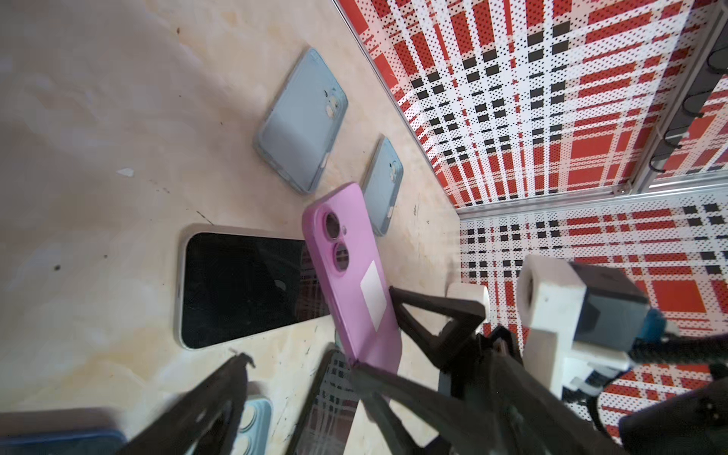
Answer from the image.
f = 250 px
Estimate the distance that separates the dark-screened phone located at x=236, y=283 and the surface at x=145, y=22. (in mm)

Close to 166mm.

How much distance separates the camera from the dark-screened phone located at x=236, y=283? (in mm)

I'd estimate 185mm.

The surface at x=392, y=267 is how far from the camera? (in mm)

411mm, roughly.

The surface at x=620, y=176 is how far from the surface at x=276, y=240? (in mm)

Close to 855mm.

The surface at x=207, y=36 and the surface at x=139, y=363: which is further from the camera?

That's the surface at x=207, y=36.

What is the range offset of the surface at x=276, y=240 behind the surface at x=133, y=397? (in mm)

Approximately 79mm.

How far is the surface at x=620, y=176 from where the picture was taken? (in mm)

That's 657mm.

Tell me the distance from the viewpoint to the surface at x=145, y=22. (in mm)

Its depth is about 160mm.

